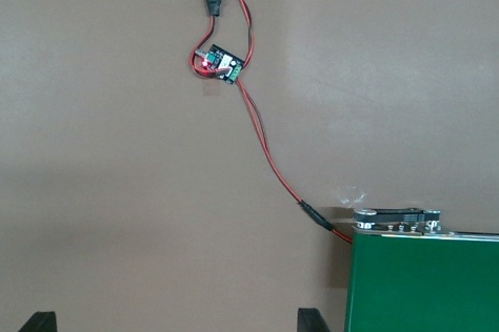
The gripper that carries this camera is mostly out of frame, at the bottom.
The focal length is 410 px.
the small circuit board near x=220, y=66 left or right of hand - right
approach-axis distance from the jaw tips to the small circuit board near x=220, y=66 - 390 mm
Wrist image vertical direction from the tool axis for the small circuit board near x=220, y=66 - up
